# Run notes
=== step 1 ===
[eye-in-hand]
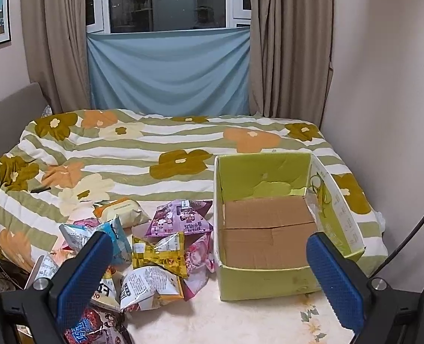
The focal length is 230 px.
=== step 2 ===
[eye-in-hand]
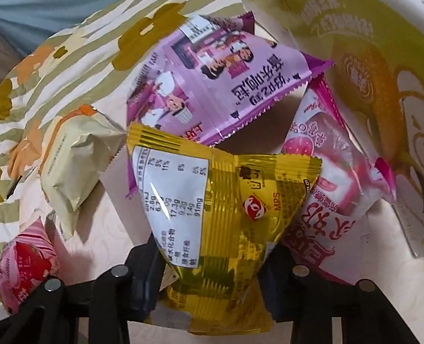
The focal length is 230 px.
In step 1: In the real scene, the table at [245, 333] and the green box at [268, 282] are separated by 4.2 inches, point to point.
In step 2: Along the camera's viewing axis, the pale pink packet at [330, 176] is 4.2 inches out.
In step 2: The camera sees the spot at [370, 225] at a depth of 4.8 inches.
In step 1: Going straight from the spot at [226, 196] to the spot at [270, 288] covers 11.1 inches.
